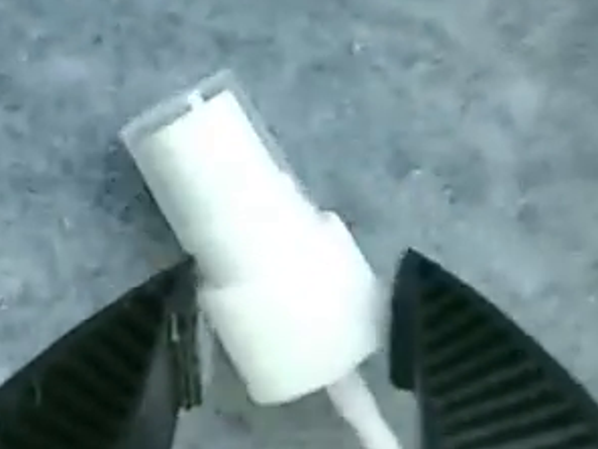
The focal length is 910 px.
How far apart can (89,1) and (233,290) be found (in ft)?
0.145

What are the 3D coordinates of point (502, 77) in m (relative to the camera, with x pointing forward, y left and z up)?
(0.130, -0.029, 0.021)

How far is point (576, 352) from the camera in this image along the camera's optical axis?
0.141m

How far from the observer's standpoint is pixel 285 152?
0.129m

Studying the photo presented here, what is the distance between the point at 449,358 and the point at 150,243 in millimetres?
47

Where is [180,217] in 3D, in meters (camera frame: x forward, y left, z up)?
(0.121, 0.016, 0.001)

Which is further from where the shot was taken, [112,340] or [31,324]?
[31,324]

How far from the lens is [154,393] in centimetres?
11.0

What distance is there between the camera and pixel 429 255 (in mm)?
135

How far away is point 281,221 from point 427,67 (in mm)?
31

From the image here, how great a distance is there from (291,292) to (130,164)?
0.030 m

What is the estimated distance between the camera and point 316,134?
5.10 inches

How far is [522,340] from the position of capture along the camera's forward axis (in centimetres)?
11.2

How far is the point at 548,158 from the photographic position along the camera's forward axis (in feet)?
0.437

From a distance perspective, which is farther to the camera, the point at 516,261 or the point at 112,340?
the point at 516,261

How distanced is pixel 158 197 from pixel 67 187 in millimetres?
14

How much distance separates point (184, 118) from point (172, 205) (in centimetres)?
1.2

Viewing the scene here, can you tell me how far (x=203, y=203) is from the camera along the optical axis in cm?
11.8

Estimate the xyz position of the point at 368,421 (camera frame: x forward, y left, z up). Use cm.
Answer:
(13.9, -1.0, -2.9)

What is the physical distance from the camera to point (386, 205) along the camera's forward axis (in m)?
0.133
